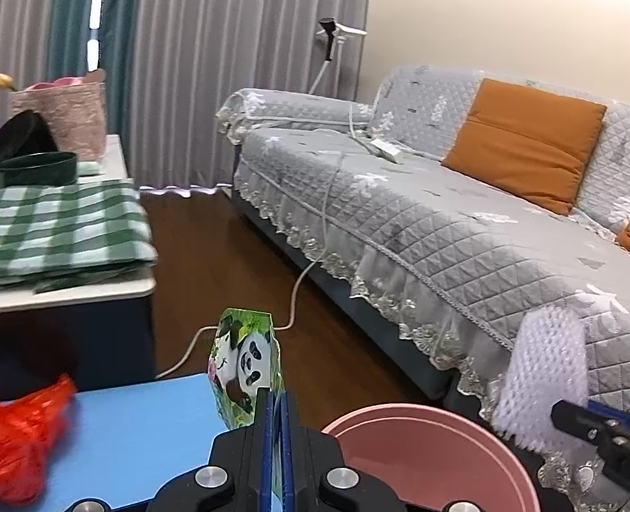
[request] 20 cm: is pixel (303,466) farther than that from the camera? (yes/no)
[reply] no
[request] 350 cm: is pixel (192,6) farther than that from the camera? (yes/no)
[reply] no
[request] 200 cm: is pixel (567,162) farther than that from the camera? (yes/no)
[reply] no
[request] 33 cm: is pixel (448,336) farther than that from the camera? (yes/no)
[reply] yes
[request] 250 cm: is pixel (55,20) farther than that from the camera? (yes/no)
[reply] no
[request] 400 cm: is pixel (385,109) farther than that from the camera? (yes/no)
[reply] no
